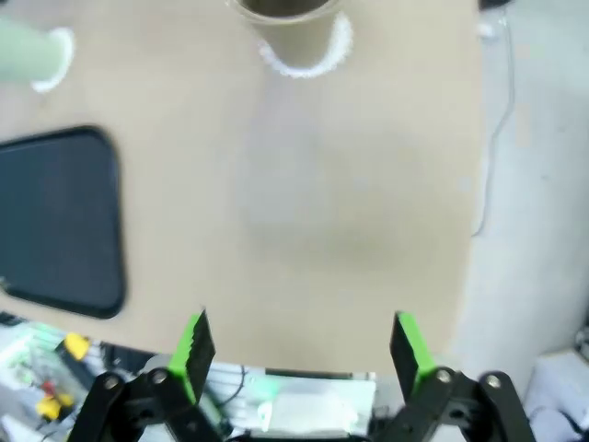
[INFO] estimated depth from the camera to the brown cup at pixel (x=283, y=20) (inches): 7
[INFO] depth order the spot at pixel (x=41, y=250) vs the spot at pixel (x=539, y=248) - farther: spot at pixel (x=539, y=248)
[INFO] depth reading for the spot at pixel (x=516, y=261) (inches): 47
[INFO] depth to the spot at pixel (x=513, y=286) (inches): 48
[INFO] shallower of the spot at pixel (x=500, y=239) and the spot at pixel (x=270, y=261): spot at pixel (x=270, y=261)
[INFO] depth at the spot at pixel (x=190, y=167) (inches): 14
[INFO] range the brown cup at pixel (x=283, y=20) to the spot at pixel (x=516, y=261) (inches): 55
